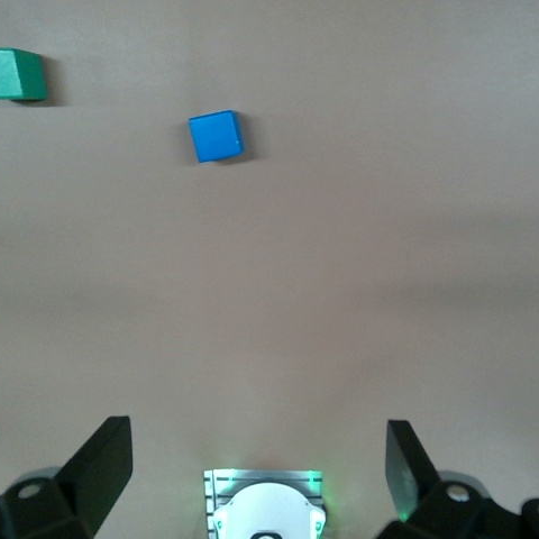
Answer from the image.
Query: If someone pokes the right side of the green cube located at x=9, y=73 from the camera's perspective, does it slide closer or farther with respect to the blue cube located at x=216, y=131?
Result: farther
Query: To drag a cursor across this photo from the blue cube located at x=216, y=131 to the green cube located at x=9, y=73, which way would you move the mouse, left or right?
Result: left
